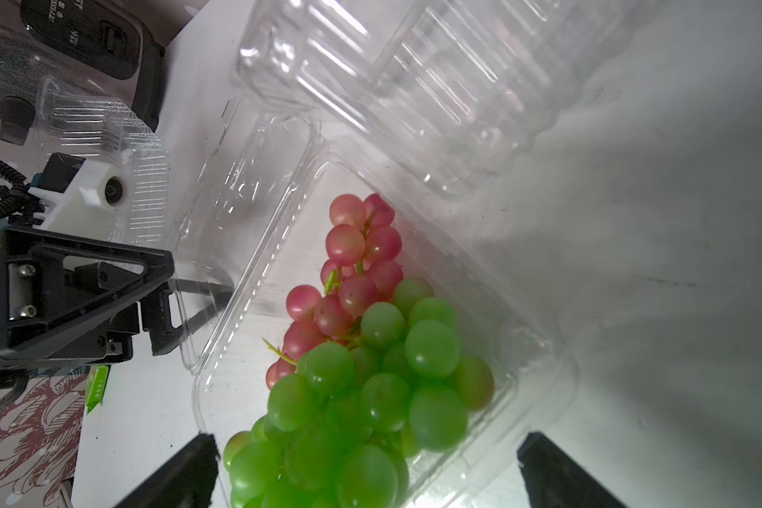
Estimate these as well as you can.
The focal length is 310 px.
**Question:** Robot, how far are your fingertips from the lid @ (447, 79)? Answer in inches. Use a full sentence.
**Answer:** From the end effector fingertips to the lid @ (447, 79) it is 6.8 in.

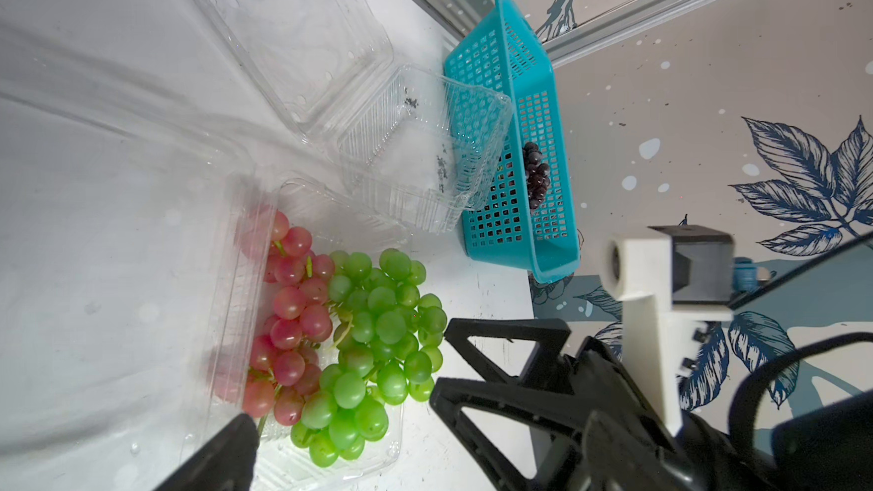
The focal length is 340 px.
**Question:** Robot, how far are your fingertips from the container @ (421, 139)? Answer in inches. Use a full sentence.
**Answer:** From the end effector fingertips to the container @ (421, 139) it is 14.5 in.

